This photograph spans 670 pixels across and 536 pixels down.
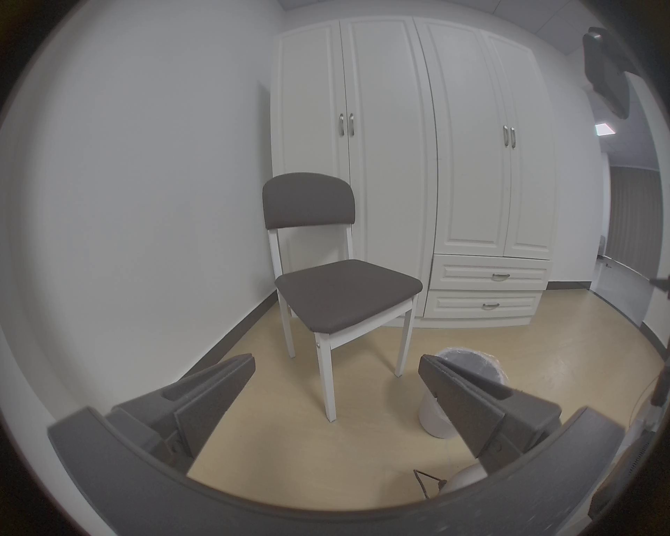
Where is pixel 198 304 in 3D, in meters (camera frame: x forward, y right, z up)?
(0.670, -0.601, -0.157)

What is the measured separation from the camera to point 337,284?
1.755 feet

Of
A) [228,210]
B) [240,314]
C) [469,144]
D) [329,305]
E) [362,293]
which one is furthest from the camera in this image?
[240,314]

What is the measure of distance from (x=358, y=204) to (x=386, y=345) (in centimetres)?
70.8

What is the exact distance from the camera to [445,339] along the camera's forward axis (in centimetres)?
84.3

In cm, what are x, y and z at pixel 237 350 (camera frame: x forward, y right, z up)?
(83.4, -51.4, -43.4)

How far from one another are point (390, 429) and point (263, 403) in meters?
0.471

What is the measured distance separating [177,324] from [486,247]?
4.662 ft

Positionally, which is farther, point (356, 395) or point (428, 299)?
point (428, 299)

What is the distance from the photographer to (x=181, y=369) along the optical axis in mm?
539

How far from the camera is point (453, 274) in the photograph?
80.0 centimetres

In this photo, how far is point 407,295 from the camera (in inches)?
19.01

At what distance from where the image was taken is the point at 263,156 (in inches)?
41.59

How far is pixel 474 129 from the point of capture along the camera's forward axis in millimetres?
563

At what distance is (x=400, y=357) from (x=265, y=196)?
77.3 centimetres

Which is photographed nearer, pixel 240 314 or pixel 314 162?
pixel 314 162

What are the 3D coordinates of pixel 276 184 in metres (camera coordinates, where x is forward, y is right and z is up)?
(0.579, -0.202, 0.294)

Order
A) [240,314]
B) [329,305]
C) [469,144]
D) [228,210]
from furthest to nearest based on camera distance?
[240,314], [228,210], [469,144], [329,305]

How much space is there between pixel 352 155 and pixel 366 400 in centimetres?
102.2

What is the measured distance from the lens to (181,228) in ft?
1.905

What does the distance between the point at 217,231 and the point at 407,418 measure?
1.112 m

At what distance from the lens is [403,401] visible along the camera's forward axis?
555 millimetres

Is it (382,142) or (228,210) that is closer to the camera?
(382,142)
